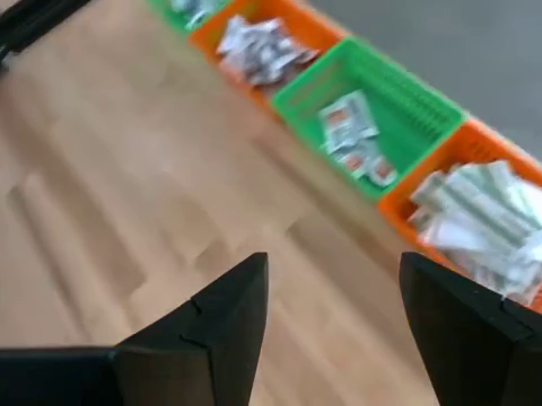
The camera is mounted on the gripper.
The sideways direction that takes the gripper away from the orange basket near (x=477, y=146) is left.
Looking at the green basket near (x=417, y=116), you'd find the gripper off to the left in this shot.
